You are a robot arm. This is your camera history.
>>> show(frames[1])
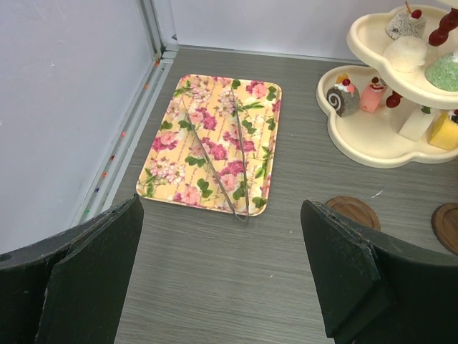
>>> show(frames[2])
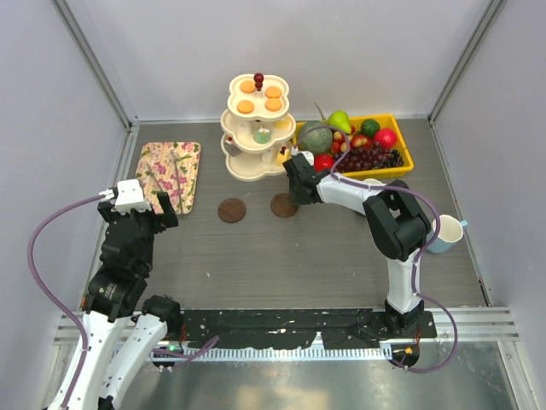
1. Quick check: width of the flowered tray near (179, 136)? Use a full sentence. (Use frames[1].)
The flowered tray near (179, 136) is approximately 0.219 m in width.
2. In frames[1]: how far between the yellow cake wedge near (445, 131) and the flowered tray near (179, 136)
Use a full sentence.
The yellow cake wedge near (445, 131) and the flowered tray near (179, 136) sit about 0.460 m from each other.
